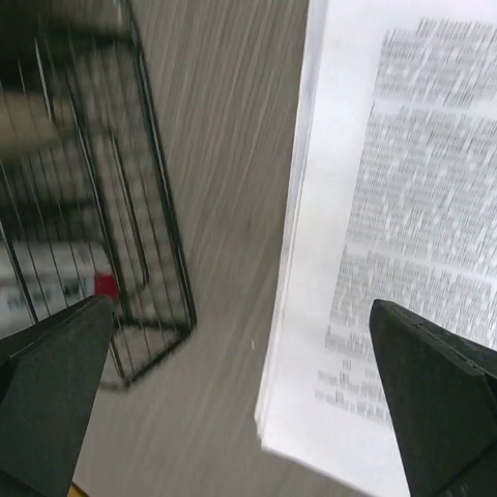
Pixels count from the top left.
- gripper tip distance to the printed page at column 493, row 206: 4.9 inches
